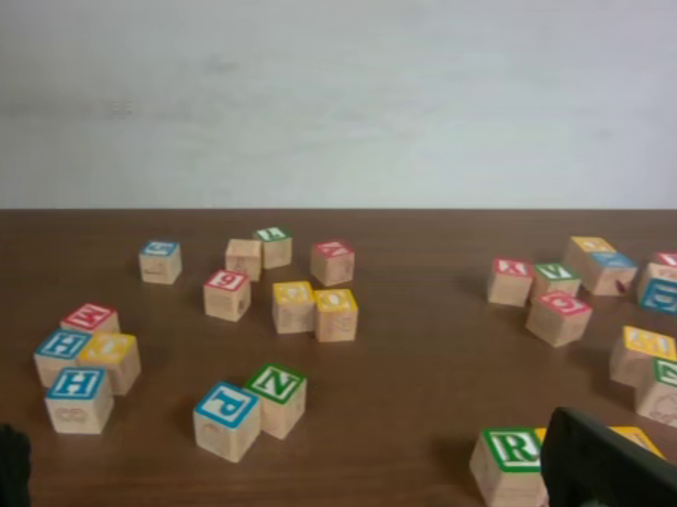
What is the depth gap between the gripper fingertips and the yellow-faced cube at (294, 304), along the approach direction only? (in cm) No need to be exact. 27 cm
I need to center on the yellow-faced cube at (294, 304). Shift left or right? Right
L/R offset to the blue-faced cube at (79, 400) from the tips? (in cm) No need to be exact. 11 cm to the left
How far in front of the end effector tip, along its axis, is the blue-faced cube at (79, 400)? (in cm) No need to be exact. 16 cm
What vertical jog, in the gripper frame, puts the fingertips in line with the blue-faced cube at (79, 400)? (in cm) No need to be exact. 13 cm down
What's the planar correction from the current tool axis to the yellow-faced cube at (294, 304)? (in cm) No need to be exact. 2 cm to the right; 12 cm down
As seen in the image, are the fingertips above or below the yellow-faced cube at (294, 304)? Below
